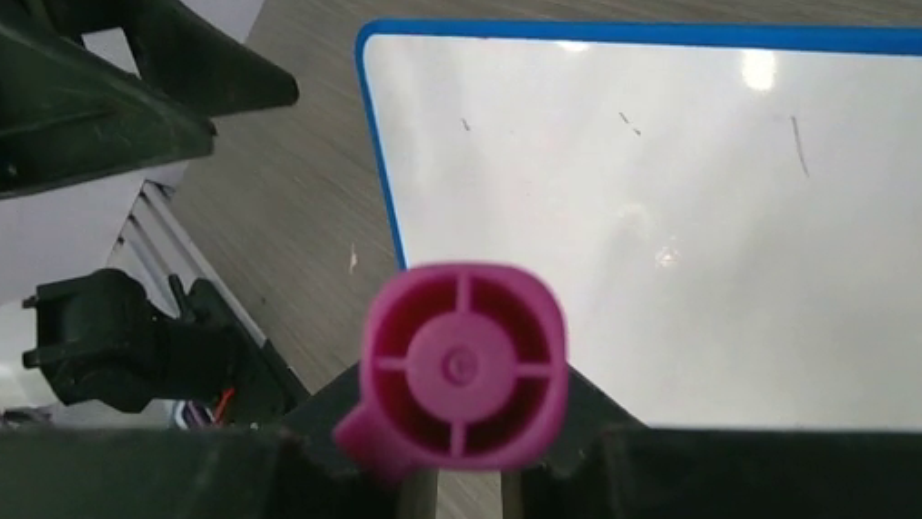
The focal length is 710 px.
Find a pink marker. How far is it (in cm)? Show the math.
Position in the image: (463, 352)
Opposite edges: (360, 373), (567, 373)
Span in the image = 567 - 360 = 207 px
True span ~ 1.9 cm
Distance from the camera = focal length * true span / span in the image = 710 * 1.9 / 207 = 6.5 cm
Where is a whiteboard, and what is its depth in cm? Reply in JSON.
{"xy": [781, 235], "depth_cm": 21.0}
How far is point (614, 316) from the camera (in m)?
0.277
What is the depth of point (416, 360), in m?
0.064
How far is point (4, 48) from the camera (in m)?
0.248
